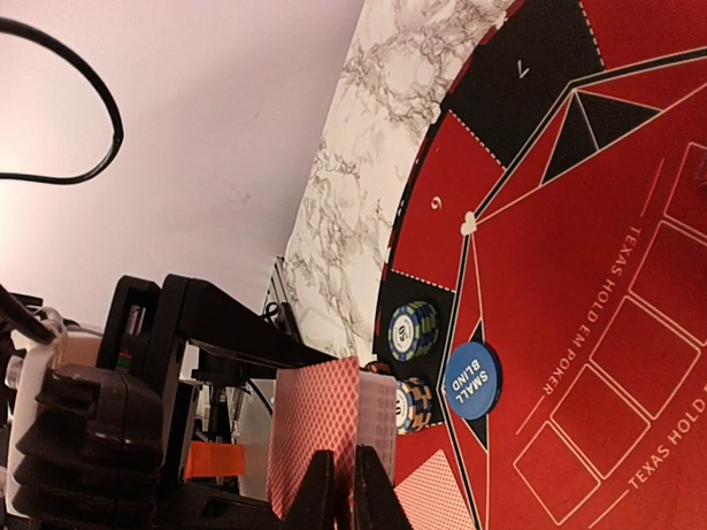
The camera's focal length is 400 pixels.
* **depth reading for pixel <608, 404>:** 14.8 cm
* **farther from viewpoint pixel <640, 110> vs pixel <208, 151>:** Pixel <208, 151>
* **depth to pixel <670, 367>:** 12.4 cm
